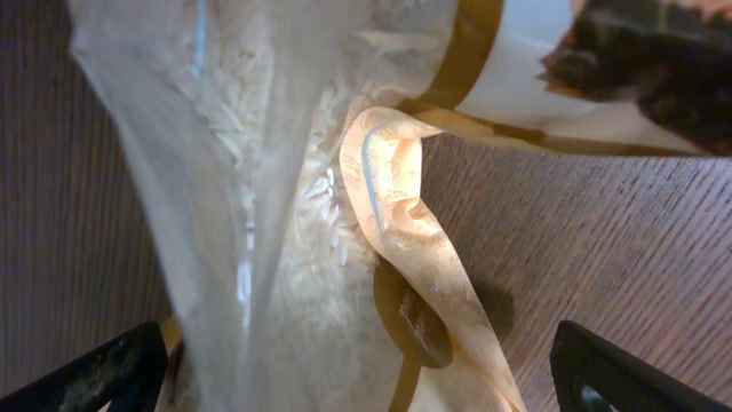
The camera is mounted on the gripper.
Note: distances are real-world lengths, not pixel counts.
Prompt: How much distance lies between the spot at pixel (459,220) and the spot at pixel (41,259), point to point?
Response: 127 millimeters

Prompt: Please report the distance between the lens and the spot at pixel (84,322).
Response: 121 millimeters

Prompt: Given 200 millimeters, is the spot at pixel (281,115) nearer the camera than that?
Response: yep

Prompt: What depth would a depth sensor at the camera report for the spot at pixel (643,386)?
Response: 63 millimeters

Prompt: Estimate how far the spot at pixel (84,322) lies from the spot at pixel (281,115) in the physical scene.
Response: 99 millimeters

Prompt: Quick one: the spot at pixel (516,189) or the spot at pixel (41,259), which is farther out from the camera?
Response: the spot at pixel (41,259)

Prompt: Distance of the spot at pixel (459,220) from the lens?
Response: 99 millimeters

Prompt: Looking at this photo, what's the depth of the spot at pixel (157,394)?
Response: 83 millimeters

